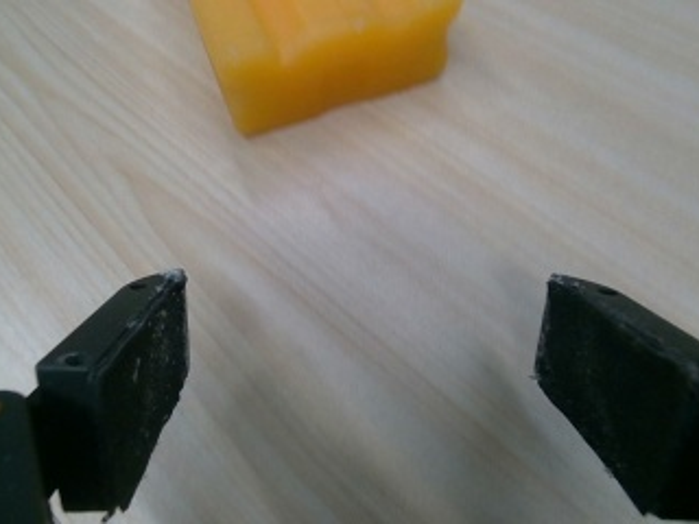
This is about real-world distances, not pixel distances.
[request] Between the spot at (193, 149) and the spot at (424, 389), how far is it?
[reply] I get 10 cm.
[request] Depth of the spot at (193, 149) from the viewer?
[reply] Approximately 14 cm.
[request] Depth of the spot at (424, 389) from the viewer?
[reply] Approximately 12 cm.
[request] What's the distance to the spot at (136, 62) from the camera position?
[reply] Around 16 cm.
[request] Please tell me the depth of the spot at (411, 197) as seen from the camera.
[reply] It's about 14 cm away.
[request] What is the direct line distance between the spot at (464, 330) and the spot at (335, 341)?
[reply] That's roughly 3 cm.
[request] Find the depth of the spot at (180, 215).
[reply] Looks like 13 cm.
